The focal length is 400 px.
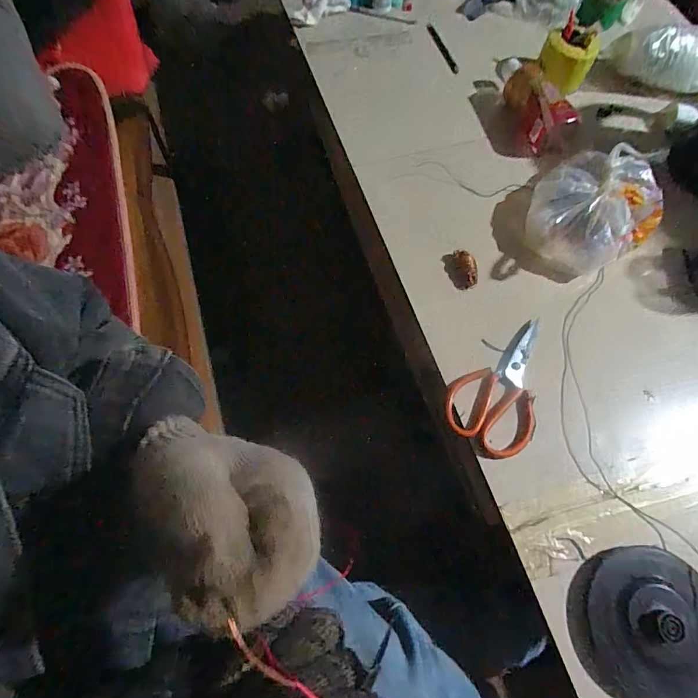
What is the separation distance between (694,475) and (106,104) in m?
1.112

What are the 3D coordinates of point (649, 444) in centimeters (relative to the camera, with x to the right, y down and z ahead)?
(37.0, 11.8, 49.2)

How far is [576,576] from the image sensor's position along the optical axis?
0.430 m

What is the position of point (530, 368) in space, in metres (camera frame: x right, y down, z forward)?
(0.235, 0.026, 0.519)

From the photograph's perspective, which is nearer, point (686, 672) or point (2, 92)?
point (686, 672)

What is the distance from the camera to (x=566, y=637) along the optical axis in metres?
0.416

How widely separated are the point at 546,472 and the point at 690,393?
0.232 meters

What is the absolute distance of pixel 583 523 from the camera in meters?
0.452

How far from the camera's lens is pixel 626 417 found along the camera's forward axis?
1.660 ft

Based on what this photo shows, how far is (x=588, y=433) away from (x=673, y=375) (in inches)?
6.07

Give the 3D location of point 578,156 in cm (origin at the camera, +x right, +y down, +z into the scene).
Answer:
(35.1, -29.2, 61.9)

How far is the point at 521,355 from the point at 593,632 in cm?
30.7

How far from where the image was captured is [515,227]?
1.946ft

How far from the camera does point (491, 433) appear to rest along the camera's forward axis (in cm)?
48.8

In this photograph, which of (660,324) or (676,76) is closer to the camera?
(660,324)

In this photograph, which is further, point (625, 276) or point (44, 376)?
point (625, 276)

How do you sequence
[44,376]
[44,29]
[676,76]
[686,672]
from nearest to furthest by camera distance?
[44,376]
[686,672]
[676,76]
[44,29]

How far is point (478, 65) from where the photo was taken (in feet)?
2.507

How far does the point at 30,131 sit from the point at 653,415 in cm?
114.8

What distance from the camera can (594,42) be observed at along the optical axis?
67.4cm

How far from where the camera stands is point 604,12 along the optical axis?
0.789m

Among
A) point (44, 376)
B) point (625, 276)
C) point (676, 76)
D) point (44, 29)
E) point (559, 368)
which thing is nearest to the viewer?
point (44, 376)

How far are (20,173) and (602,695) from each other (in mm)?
1182
